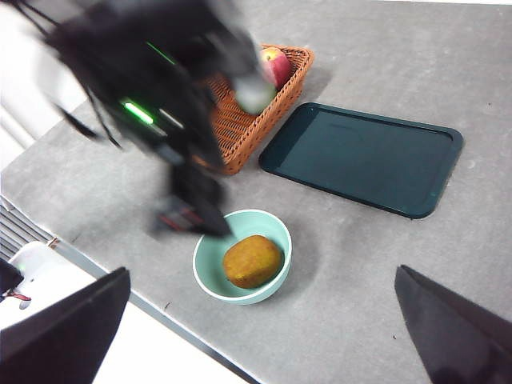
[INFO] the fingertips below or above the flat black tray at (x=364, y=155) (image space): below
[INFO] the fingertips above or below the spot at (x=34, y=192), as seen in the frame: below
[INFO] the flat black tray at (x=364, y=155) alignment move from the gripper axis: 150 millimeters to the right, then 72 millimeters down
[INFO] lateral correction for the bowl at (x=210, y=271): left
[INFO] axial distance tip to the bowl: 273 millimeters
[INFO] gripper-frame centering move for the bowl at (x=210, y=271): 65 millimeters to the left, then 180 millimeters down
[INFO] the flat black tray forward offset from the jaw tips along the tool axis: 412 millimeters
